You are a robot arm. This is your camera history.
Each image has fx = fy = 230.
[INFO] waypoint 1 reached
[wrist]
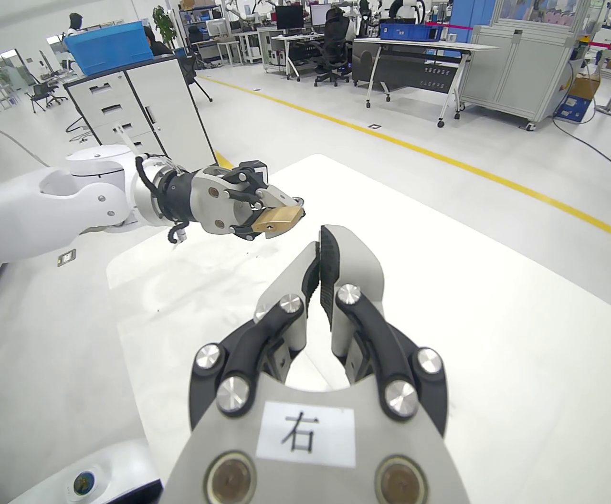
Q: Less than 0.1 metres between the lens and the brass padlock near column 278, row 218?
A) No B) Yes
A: A)
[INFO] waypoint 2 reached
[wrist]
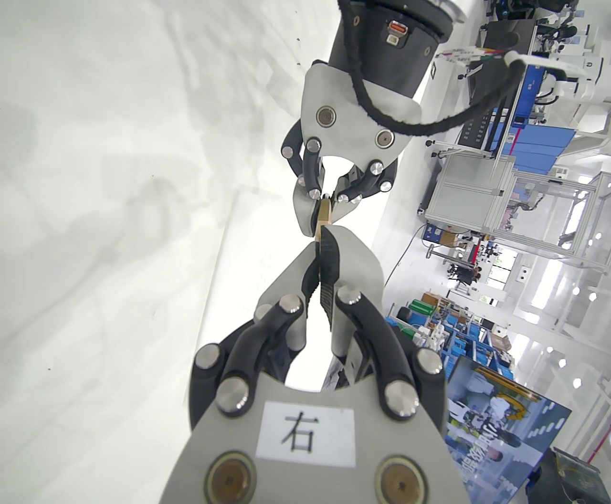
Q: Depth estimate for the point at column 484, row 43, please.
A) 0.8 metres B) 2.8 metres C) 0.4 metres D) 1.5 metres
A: B)
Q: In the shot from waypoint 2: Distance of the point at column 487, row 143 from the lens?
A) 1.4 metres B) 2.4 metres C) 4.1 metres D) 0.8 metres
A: B)
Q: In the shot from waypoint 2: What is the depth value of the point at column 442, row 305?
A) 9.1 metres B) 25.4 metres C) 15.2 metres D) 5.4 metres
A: D)
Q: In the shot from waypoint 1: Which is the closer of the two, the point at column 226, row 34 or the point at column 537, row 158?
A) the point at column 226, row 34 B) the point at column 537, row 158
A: B)
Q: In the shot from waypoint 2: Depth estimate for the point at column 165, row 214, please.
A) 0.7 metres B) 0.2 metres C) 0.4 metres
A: B)
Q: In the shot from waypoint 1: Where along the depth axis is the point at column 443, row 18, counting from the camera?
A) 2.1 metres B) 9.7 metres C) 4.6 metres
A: C)
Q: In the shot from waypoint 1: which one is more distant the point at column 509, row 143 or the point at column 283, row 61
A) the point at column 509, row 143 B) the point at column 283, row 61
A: B)
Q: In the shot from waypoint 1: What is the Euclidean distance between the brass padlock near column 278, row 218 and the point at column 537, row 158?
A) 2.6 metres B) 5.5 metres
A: A)
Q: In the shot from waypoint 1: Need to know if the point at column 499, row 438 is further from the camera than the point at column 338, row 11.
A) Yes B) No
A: B)
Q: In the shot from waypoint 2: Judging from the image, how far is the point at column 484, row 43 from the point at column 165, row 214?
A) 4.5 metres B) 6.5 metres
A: A)
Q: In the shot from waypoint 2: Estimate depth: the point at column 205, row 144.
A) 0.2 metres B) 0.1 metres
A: A)
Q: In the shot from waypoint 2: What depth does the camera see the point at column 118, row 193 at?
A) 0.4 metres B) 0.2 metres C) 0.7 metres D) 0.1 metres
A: B)
